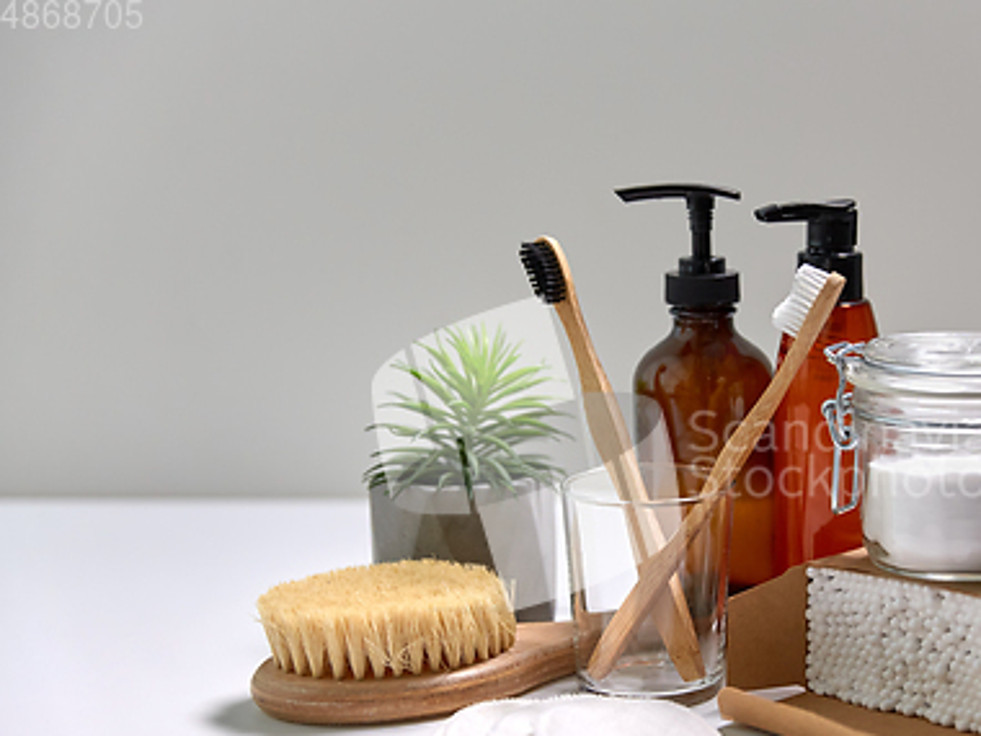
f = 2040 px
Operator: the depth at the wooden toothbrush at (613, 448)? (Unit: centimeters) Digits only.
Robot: 82
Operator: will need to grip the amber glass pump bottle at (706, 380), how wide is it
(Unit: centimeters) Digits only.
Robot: 6
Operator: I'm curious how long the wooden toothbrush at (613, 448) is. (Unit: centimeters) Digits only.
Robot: 19
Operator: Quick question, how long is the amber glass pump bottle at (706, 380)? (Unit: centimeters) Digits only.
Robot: 17
